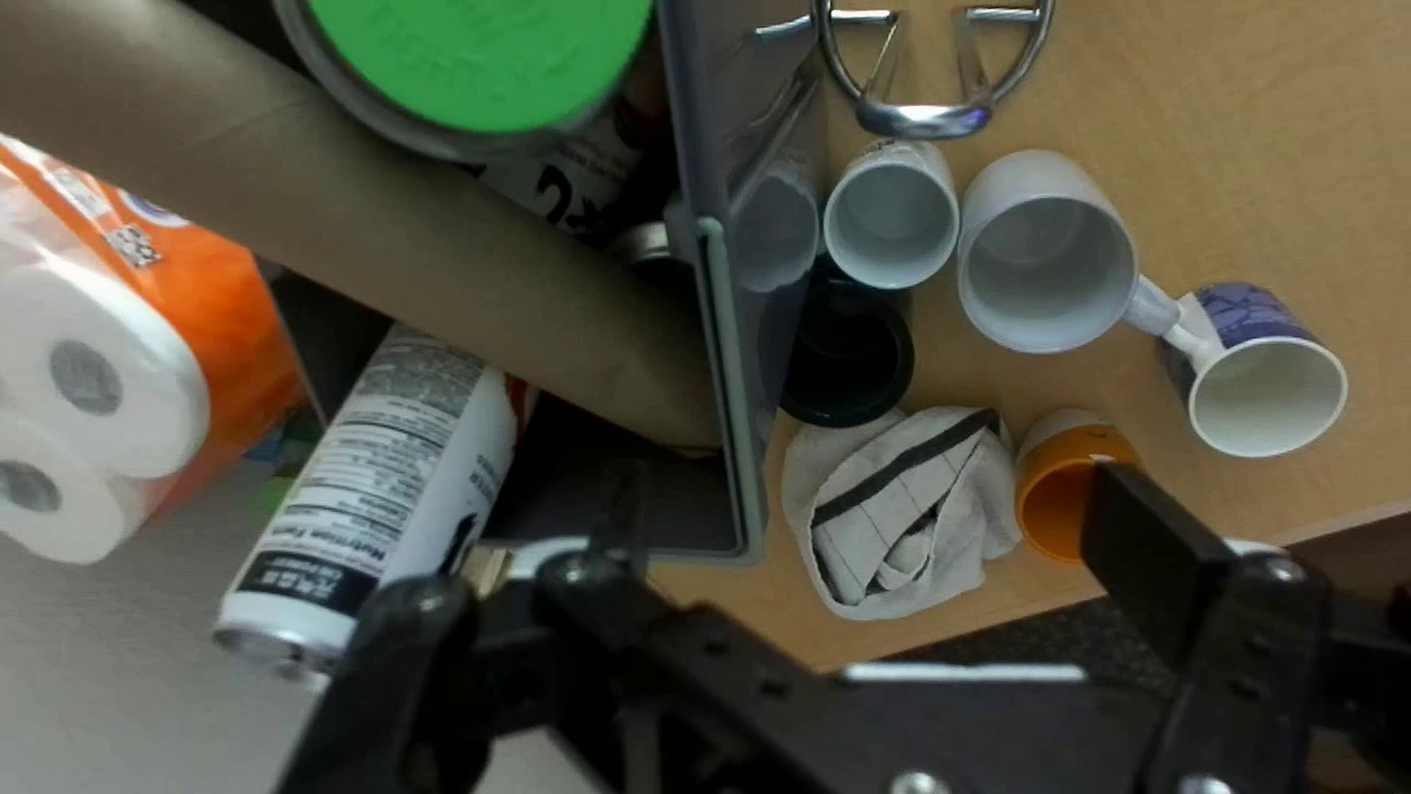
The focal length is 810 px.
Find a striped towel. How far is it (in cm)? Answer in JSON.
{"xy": [898, 483], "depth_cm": 59.7}
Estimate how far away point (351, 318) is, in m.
0.276
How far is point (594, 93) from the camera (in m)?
0.144
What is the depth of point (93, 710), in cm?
57.2
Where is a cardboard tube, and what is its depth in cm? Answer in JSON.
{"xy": [139, 92], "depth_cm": 17.3}
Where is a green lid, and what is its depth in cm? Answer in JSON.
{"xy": [492, 64], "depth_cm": 14.0}
